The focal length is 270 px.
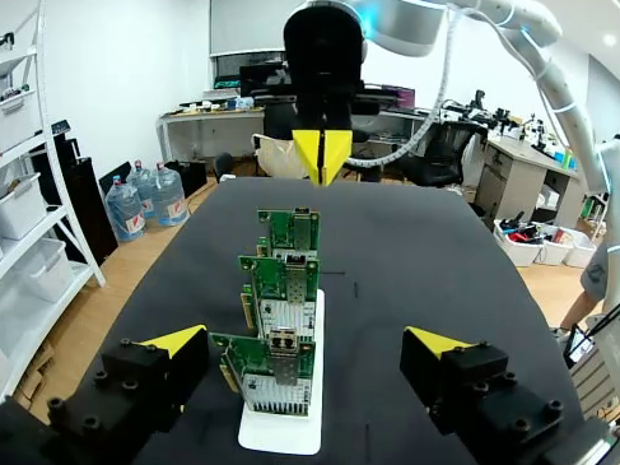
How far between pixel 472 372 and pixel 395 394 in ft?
0.78

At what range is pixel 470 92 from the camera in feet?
7.57

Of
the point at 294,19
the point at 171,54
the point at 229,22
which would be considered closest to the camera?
the point at 294,19

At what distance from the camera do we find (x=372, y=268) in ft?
1.41

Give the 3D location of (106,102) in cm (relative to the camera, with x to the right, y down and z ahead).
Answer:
(-169.8, -109.3, 156.2)

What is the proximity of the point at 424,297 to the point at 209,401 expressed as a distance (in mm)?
326

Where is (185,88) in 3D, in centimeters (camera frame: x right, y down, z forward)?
(-144.9, -168.7, 256.1)

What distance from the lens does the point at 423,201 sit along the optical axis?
63.7 cm

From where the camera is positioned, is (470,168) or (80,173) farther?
(470,168)

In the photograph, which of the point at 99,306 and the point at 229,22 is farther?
the point at 229,22

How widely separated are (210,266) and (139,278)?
133.2 centimetres

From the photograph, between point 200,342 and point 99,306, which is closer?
point 200,342

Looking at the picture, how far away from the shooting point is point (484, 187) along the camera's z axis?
178.5cm

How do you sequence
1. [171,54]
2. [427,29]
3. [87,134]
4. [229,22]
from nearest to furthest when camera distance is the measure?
[427,29]
[87,134]
[171,54]
[229,22]

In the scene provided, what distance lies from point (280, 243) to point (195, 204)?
7.175 feet

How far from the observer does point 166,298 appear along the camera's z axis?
355 millimetres

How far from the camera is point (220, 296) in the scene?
0.37 m

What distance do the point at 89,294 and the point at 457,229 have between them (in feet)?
6.08

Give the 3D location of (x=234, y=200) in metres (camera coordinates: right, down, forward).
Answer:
(-0.181, -0.077, 0.625)

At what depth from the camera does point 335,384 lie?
10.36 inches

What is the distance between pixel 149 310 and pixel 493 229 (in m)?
2.08

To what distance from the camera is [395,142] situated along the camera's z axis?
2427 mm

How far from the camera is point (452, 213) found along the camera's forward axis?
0.59 m
